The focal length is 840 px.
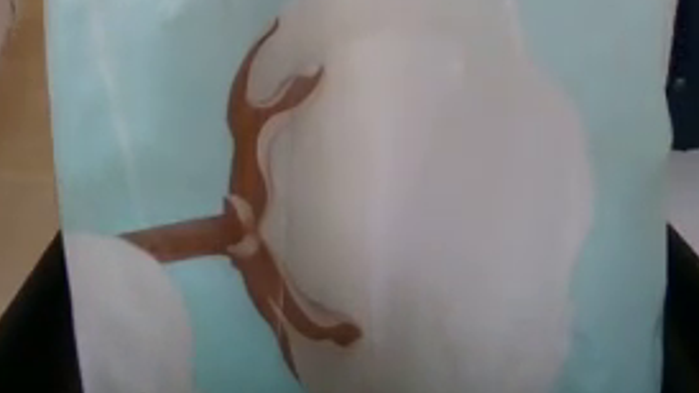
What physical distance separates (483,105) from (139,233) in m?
0.032

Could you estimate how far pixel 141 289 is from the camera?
7.3 centimetres

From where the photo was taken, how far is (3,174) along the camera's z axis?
0.867 ft

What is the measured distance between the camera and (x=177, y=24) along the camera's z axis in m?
0.074

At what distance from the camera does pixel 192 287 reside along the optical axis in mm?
73

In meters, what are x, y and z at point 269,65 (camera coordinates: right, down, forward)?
(-0.007, -0.011, 0.073)

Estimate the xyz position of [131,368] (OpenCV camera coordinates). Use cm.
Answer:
(-2.0, 1.6, 7.4)

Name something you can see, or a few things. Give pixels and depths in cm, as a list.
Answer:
- pack [360,236]: 7.3 cm

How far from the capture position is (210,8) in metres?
0.074

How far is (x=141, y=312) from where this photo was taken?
2.89 inches

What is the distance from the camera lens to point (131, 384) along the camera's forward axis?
2.92 inches

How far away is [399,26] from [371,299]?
2.4 centimetres

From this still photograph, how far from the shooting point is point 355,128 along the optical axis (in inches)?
2.86
